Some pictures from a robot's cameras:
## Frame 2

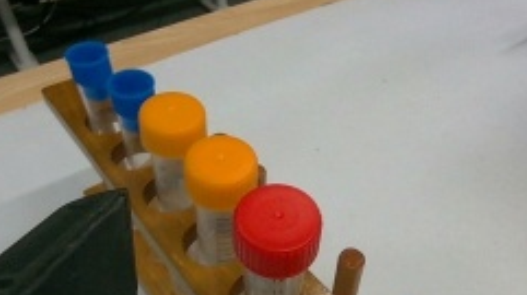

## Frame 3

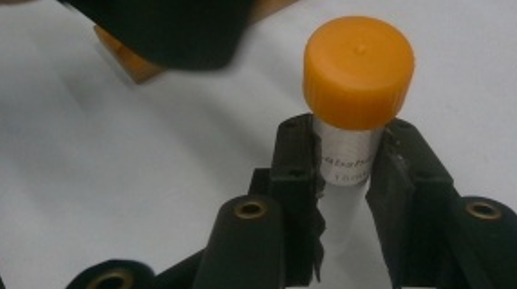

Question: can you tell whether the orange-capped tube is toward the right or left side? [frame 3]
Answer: right

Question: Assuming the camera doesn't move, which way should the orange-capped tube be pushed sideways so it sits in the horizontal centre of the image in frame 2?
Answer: right

